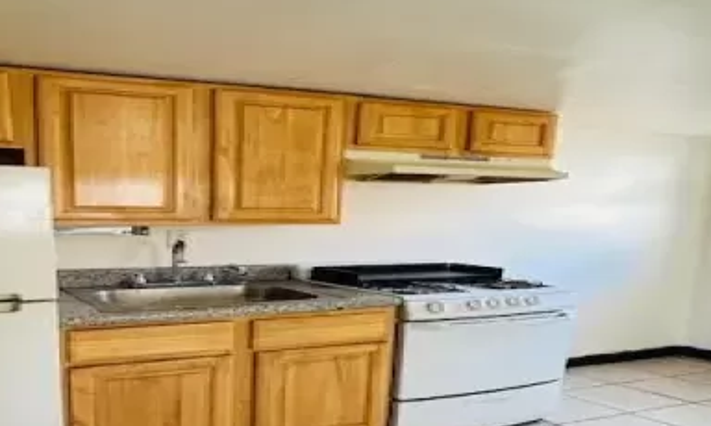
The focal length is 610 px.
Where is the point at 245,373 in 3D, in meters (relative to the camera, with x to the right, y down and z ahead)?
(-0.51, 0.74, 2.73)

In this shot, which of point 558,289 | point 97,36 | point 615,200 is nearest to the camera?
point 97,36

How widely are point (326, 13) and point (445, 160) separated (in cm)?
162

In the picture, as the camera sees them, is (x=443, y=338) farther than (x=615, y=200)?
No

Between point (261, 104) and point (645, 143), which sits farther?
point (645, 143)

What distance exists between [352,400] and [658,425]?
6.25ft

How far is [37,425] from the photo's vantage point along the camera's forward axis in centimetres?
207

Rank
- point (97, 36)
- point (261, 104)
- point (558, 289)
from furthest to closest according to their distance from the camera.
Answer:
point (558, 289), point (261, 104), point (97, 36)

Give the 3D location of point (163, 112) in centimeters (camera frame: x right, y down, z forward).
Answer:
(-89, -46, 275)

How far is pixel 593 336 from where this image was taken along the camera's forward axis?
5.01 meters

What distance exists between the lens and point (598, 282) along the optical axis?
4.94 meters

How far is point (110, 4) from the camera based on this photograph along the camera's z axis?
178 cm

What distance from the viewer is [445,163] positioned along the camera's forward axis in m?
3.42

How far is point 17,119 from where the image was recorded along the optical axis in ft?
7.89

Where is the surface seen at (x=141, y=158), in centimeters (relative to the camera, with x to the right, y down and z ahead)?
(-98, -25, 269)

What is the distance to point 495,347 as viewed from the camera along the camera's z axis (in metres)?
3.36

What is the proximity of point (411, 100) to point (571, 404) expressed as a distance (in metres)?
2.17

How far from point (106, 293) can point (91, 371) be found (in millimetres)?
635

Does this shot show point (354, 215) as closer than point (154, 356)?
No

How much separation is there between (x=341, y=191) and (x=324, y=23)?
136 cm

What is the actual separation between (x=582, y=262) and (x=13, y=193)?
402 cm

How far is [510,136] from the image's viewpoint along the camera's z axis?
3.84 m

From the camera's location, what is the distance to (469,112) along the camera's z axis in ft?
12.0
